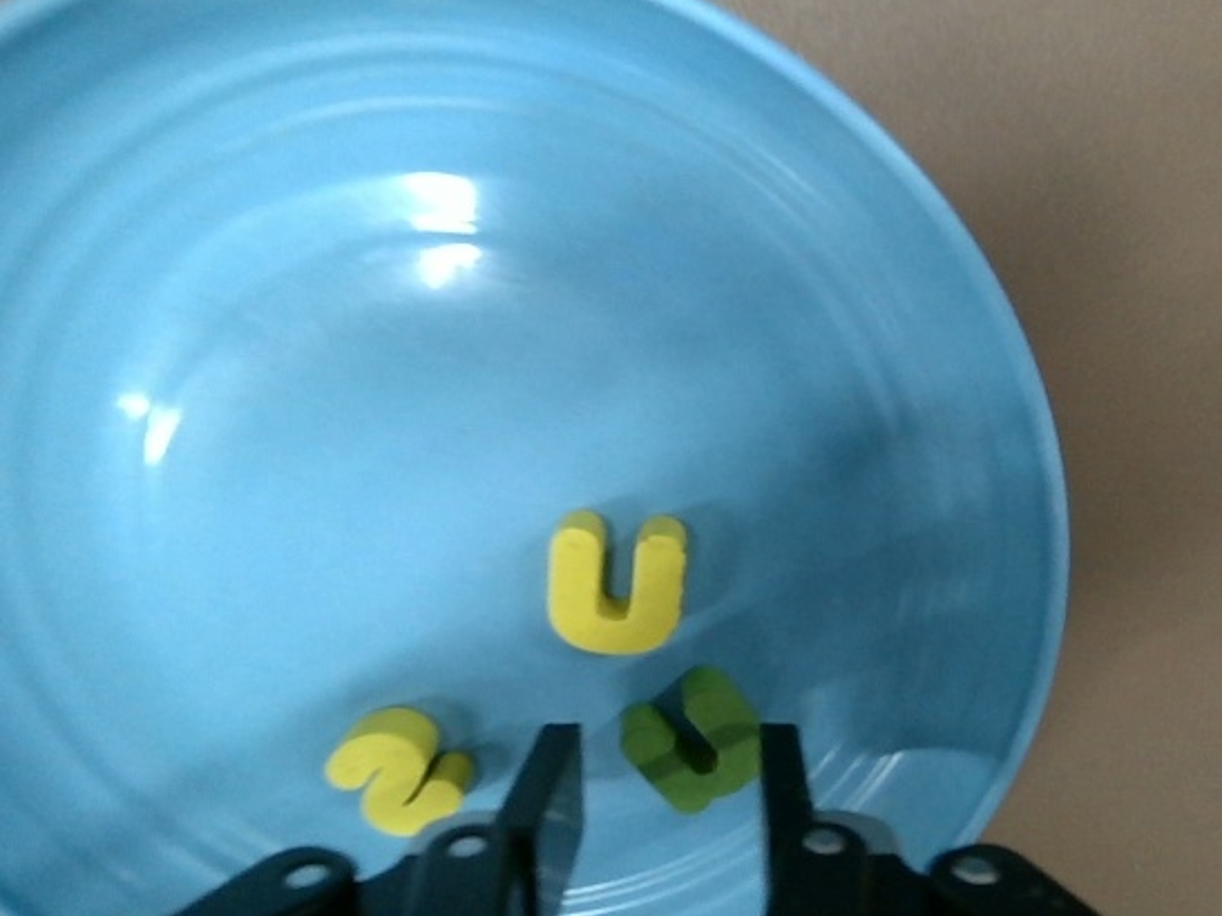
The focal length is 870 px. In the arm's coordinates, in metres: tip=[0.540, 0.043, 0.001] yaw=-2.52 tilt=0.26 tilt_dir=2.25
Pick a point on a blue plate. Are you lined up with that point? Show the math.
Blue plate: at (269, 255)
Going straight down, the gripper lands at: (667, 773)
Gap right in the picture ≈ -0.061 m
Gap up in the picture ≈ 0.097 m
Picture right, in the arm's axes = (cos(yaw), sin(yaw)) = (cos(-2.52), sin(-2.52)) = (-0.813, -0.582)
Picture up, in the arm's axes = (-sin(yaw), cos(yaw)) = (0.582, -0.813)
Move = gap right × picture right + gap up × picture up = -0.061 × (-0.813, -0.582) + 0.097 × (0.582, -0.813) = (0.106, -0.043) m
Target = tip + move = (0.540, 0.043) + (0.106, -0.043) = (0.646, 0.000) m
Distance to move = √(0.106² + (-0.043)²) = 0.114 m
Lined up (within 0.02 m)? 0.114 ≥ 0.02, so no
